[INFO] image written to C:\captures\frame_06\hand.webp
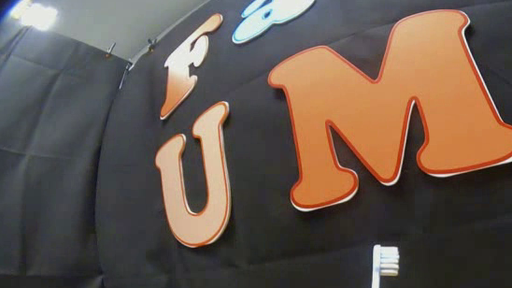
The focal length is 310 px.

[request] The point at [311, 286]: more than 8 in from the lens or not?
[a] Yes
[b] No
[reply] a
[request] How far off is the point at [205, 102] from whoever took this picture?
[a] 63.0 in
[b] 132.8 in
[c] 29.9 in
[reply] c
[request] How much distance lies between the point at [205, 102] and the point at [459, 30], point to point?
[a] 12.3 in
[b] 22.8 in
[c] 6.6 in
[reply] b
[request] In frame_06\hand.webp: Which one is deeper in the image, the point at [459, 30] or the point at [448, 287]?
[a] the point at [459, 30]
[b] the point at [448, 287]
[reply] a
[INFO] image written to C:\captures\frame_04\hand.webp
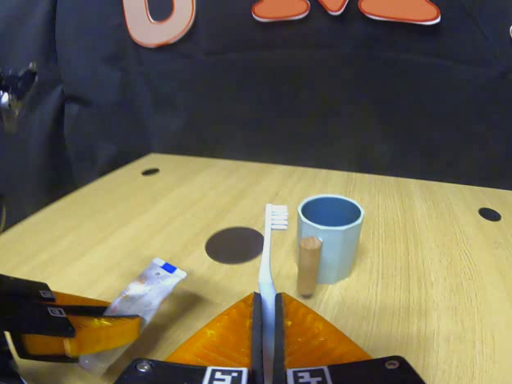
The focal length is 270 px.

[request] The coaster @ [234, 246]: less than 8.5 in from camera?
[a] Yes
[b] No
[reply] b
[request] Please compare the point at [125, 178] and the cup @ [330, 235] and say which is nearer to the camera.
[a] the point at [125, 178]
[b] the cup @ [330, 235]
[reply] b
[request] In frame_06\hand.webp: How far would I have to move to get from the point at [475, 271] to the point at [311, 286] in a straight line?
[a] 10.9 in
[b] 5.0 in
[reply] a
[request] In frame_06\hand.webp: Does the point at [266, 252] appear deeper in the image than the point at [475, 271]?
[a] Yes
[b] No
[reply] a
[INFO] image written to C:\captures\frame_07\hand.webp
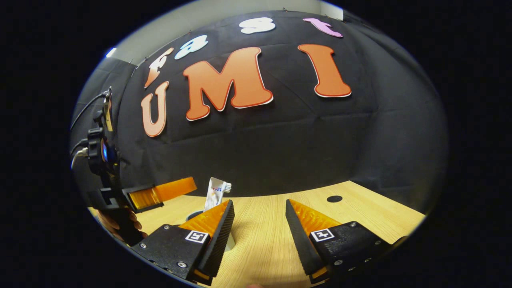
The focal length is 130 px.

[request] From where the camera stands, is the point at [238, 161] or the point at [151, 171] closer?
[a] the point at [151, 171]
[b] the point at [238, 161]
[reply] b
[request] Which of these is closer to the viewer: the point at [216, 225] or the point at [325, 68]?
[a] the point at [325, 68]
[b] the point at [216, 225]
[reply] b
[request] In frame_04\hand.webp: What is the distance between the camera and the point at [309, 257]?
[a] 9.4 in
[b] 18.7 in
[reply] a
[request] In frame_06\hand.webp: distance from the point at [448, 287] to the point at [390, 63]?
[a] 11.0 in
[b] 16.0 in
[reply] b
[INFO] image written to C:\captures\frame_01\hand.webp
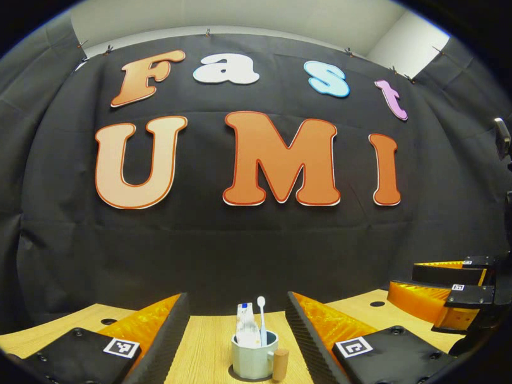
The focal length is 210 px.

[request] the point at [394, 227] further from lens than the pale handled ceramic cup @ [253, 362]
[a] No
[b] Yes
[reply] b
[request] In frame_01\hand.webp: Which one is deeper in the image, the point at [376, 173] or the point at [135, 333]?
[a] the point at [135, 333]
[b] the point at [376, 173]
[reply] b
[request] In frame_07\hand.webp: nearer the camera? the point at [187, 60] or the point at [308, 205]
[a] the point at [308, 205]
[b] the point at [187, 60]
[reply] a
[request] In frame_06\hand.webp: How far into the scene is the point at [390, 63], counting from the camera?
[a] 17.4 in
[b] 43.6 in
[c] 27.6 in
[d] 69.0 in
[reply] a
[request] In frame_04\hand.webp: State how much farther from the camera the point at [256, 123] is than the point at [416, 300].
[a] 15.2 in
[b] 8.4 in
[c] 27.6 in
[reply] a
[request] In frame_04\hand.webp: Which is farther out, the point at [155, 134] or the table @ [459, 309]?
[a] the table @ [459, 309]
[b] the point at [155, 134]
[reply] b
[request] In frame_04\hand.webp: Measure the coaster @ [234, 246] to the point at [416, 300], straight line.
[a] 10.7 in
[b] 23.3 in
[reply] a
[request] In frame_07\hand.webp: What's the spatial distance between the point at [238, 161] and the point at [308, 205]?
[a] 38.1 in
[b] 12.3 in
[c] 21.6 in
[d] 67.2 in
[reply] b
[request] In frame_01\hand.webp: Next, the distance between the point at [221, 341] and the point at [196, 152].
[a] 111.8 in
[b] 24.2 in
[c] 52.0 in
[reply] b
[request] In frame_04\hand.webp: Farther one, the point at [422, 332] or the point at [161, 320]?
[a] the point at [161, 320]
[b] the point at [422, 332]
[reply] a
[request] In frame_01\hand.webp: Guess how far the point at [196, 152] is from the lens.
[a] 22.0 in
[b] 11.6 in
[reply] a
